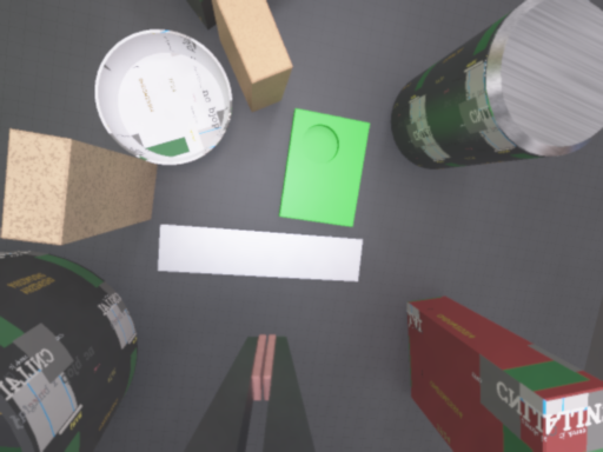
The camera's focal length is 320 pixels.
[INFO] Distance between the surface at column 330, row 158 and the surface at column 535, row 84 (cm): 13.0
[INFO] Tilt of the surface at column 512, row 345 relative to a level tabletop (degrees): 90
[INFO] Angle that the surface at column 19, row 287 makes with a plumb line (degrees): 1
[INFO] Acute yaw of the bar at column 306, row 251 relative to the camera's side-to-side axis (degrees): 6
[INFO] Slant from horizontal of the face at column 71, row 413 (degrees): 90
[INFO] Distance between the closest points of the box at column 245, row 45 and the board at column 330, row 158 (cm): 1.2
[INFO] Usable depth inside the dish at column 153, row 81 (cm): 1.8
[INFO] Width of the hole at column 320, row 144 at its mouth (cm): 2.8
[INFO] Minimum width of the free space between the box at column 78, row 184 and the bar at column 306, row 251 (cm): 0.9
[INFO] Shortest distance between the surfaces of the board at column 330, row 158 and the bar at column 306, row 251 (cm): 1.0
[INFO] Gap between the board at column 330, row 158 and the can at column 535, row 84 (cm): 1.8
